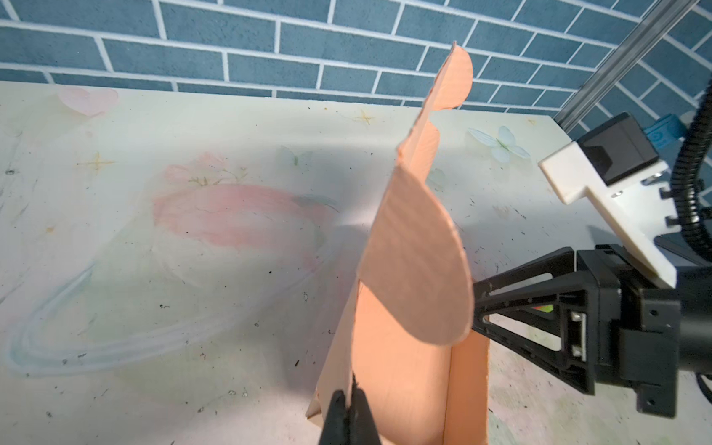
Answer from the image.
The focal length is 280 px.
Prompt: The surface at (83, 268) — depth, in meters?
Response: Its depth is about 0.218 meters.

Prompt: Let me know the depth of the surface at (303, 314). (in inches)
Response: The depth is 9.7 inches.

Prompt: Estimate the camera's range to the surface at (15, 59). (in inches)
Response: 11.8 inches from the camera.

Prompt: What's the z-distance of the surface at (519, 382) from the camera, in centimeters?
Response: That's 26.8 centimeters.

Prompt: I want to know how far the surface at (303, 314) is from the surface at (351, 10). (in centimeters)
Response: Just about 34.9 centimeters.

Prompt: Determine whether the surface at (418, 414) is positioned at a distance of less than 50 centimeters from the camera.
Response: Yes.

